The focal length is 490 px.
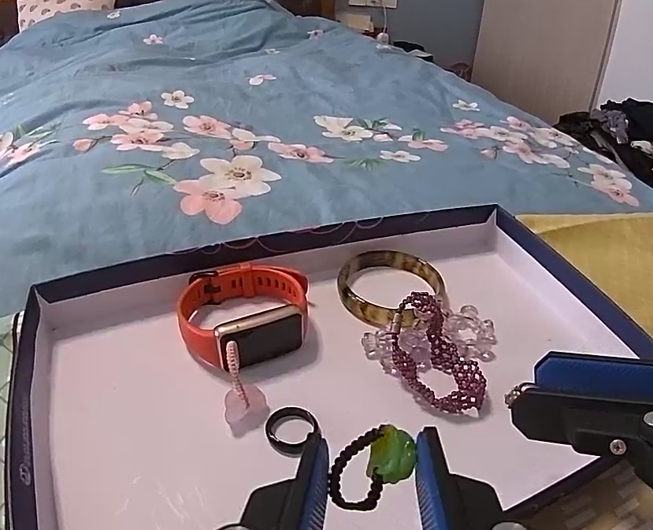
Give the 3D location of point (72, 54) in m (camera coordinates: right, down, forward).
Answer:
(-0.805, -0.678, 1.274)

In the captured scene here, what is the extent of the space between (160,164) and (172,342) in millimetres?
348

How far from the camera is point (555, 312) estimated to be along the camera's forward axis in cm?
27.7

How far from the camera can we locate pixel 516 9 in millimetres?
2092

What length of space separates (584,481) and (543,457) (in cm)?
2.4

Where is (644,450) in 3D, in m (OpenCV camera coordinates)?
(0.085, 0.048, 0.103)

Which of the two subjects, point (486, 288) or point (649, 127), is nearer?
point (486, 288)

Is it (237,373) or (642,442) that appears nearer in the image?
(642,442)

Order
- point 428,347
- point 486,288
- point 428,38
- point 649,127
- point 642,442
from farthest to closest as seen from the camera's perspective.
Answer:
point 428,38, point 649,127, point 486,288, point 428,347, point 642,442

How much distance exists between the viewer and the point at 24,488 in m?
0.14

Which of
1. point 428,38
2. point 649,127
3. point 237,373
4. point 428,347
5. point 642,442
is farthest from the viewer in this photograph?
point 428,38

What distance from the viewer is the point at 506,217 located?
0.31m

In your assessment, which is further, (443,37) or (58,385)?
(443,37)

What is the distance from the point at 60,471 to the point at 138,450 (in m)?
0.04

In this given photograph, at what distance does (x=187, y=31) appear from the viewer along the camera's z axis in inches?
59.02

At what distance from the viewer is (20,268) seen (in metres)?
0.38

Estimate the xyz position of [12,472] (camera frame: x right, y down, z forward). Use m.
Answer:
(-0.115, 0.069, 0.136)

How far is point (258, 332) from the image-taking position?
217 millimetres

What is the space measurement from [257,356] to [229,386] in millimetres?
20

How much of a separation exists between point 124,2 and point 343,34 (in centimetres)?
93.9

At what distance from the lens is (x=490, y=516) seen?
0.266 ft

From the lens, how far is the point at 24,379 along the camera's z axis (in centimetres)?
18.0

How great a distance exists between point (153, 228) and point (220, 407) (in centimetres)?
28.1
